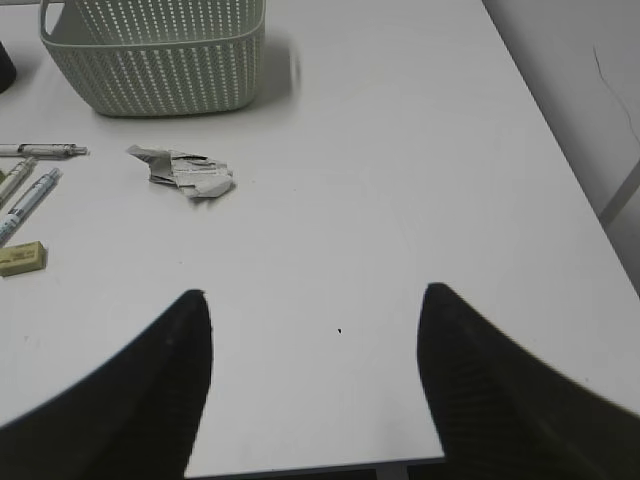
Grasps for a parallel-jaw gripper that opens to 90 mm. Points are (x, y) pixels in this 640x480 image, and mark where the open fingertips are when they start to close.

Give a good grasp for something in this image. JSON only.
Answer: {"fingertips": [[131, 191], [210, 146]]}

